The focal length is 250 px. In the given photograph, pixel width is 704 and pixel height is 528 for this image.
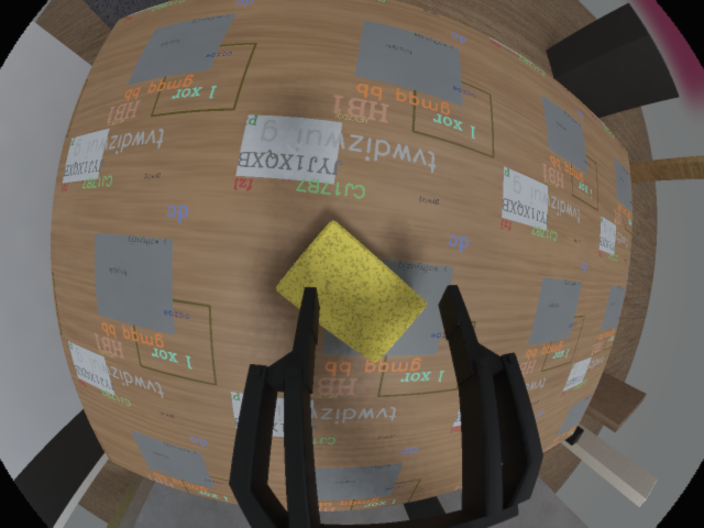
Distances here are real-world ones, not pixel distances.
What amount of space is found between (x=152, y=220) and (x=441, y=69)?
0.976 ft

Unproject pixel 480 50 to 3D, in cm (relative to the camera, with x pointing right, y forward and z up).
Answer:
(14.7, 18.5, 24.5)

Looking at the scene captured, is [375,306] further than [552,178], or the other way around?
[552,178]

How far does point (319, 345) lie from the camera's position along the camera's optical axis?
194mm

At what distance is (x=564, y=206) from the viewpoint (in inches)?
8.80

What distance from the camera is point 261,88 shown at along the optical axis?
16.1 cm

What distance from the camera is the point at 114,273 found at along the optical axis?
15.7 cm

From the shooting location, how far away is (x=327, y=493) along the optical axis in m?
0.220

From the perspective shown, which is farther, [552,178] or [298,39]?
[552,178]

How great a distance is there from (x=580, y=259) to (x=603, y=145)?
22.8cm

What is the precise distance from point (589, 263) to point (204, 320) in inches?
18.45

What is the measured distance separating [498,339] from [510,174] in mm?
171

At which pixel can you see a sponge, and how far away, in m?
(353, 293), 0.162 m

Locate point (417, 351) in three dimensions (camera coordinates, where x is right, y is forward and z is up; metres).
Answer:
(0.059, 0.209, -0.078)

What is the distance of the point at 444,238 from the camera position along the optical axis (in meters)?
0.200

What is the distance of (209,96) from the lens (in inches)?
6.08

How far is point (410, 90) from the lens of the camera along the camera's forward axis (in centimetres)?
18.1

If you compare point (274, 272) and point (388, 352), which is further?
point (388, 352)
